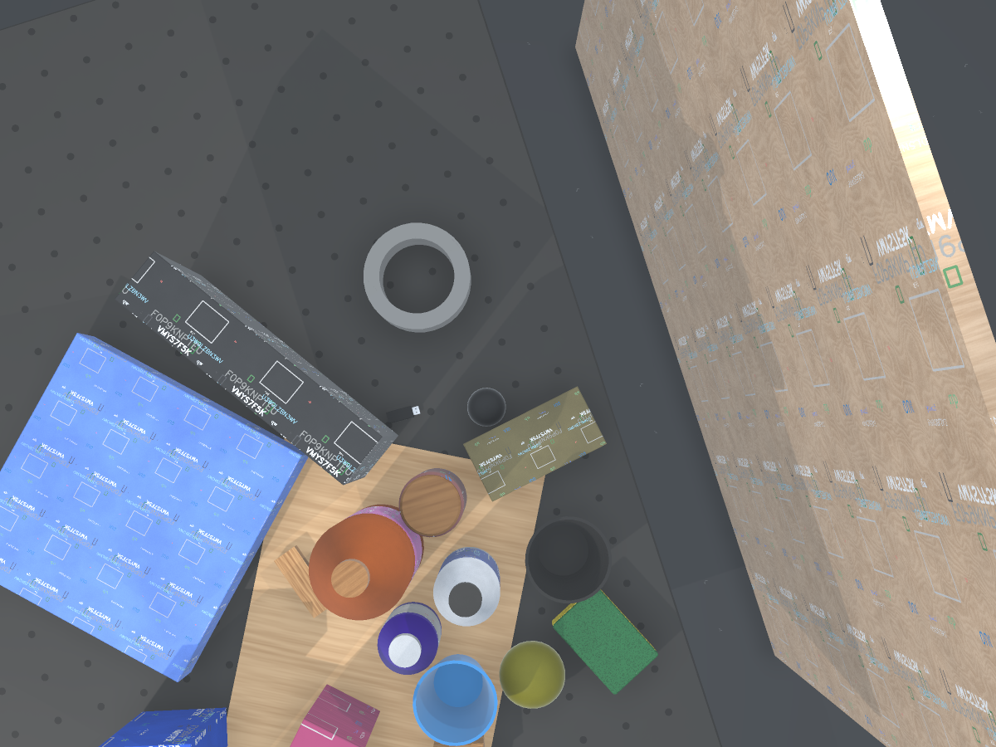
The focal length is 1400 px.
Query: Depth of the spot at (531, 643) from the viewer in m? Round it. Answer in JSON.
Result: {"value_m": 1.4}
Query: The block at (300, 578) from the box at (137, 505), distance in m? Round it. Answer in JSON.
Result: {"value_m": 0.2}
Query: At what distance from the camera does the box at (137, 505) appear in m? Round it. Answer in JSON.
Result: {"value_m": 1.4}
